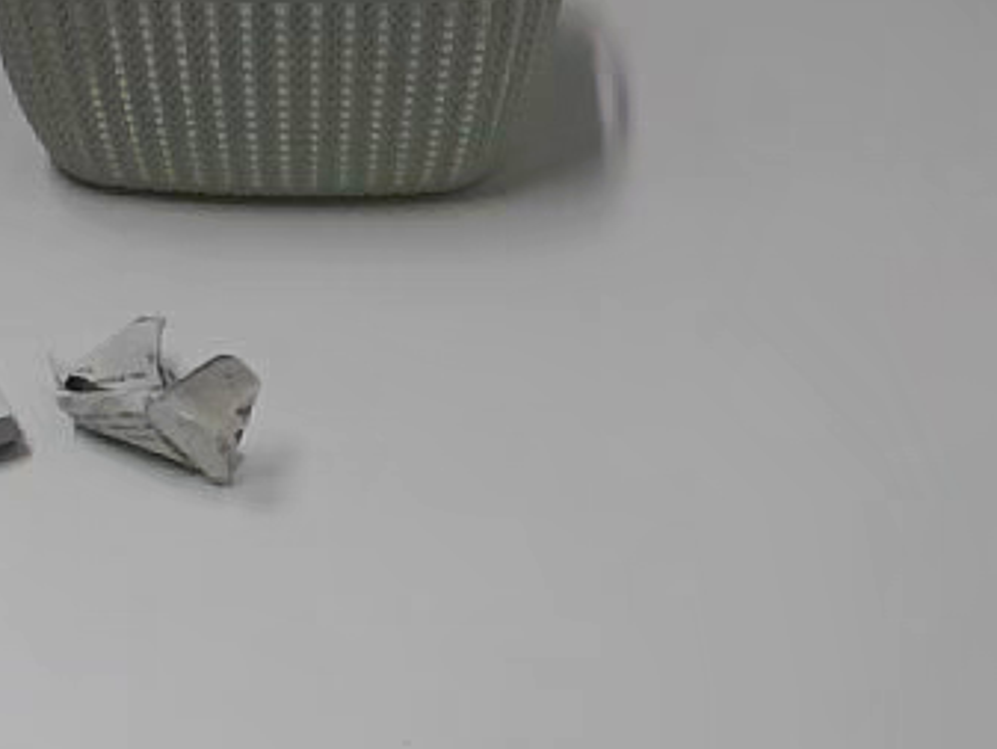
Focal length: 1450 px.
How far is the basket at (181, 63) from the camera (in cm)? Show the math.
Actual span ≈ 18.2 cm
Opposite edges: (4, 65), (536, 65)
Span in the image = 536 - 4 = 532 px
Distance from the camera = focal length × actual span / span in the image = 1450 × 18.2 / 532 = 49.6 cm
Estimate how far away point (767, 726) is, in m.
0.397
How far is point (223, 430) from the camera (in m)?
0.435
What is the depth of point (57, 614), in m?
0.420
